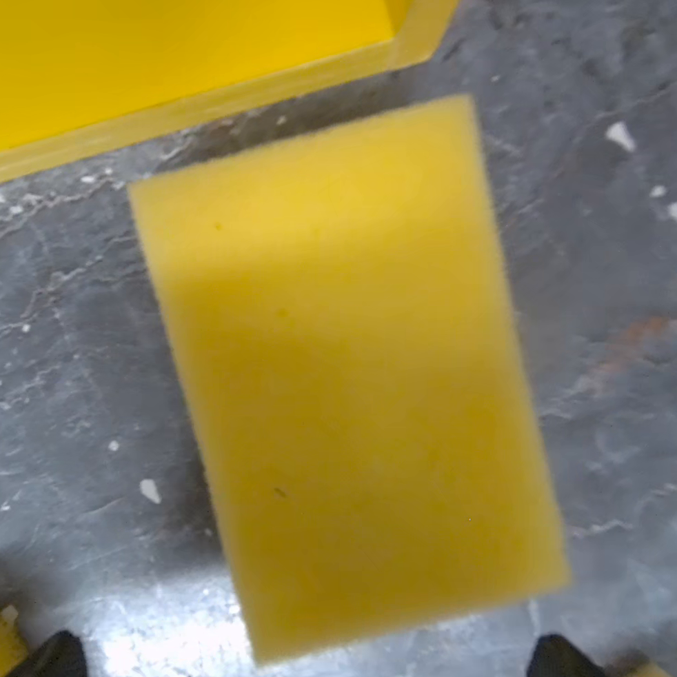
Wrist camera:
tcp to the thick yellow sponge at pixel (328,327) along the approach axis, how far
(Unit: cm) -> approximately 2.6 cm
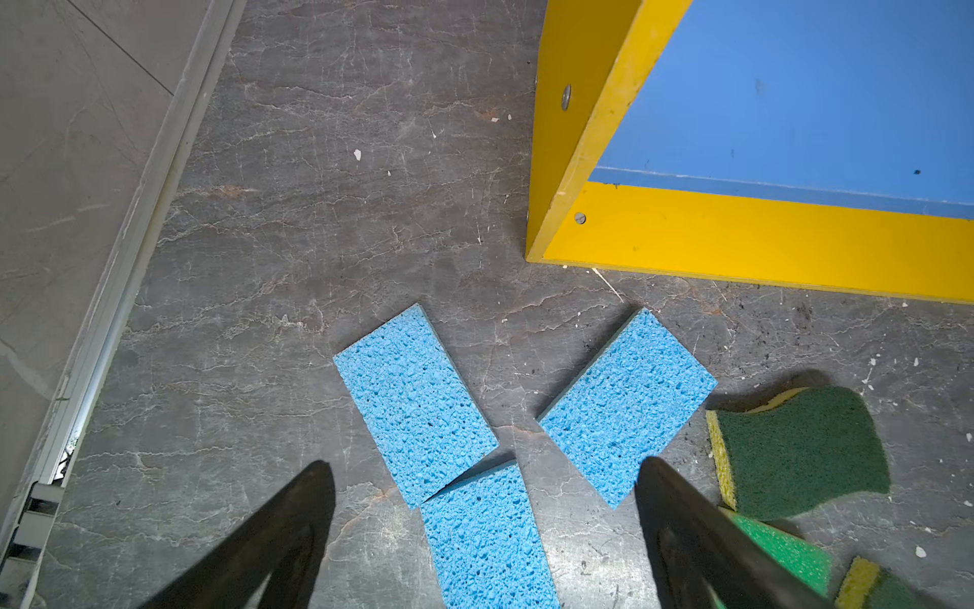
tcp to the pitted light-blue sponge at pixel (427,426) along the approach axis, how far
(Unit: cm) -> approximately 12.0 cm
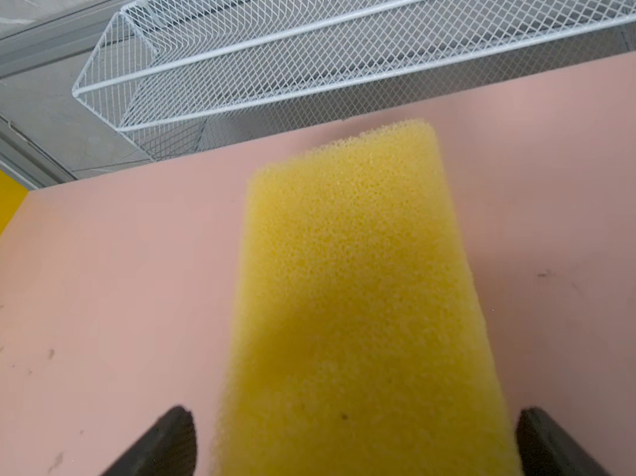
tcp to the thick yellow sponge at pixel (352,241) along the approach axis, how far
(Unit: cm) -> approximately 3.1 cm
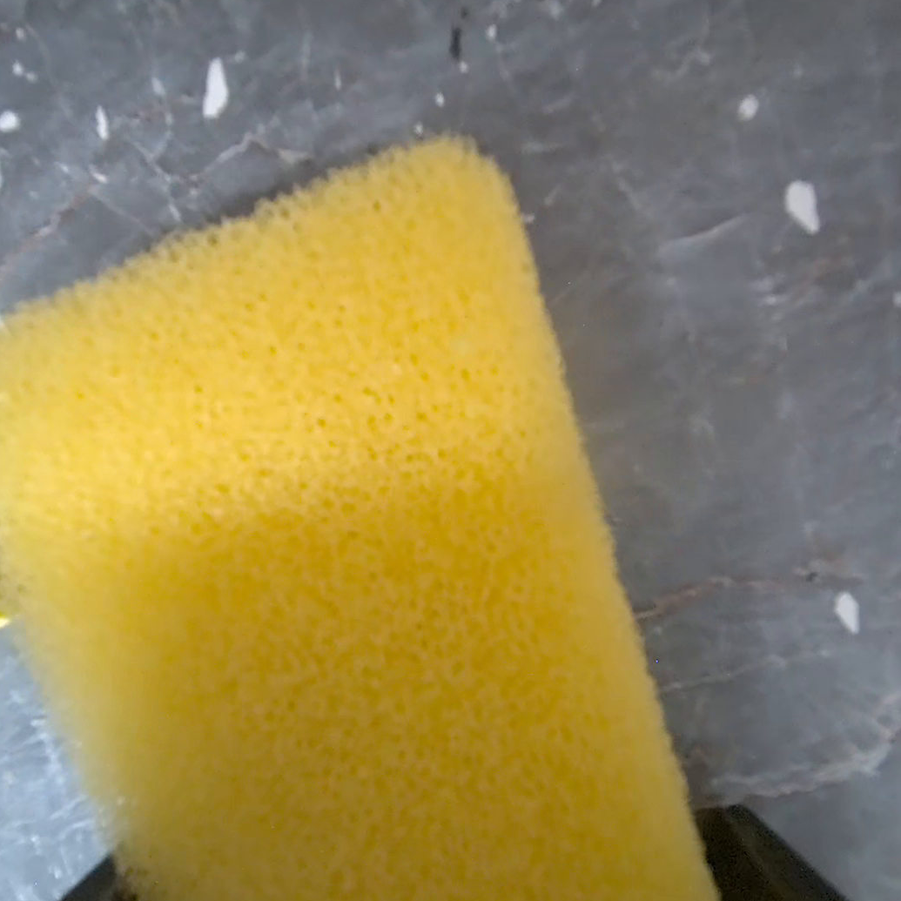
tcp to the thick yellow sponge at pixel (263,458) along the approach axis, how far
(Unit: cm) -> approximately 1.3 cm
